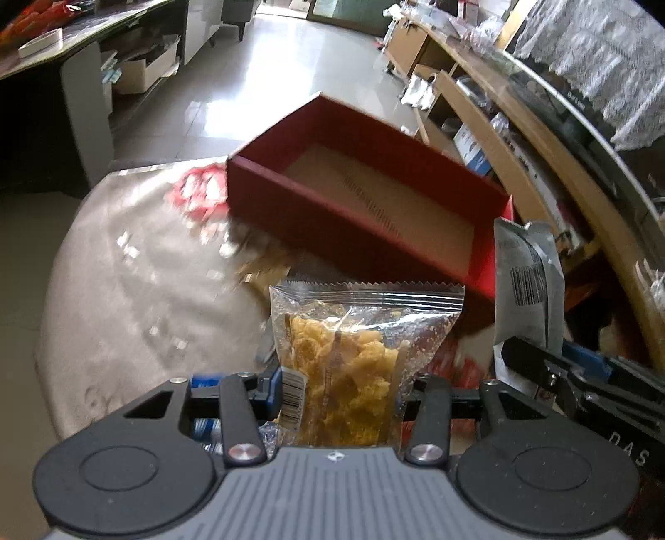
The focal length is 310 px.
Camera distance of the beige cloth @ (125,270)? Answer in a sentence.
The beige cloth @ (125,270) sits about 23.2 centimetres away.
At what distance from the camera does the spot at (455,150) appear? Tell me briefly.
81.8 centimetres, roughly.
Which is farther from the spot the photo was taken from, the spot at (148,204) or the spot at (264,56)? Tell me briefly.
The spot at (264,56), I'd say.
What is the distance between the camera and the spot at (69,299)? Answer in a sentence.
The depth is 20.2 centimetres.
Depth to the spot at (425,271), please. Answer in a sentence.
It's about 24.5 centimetres away.
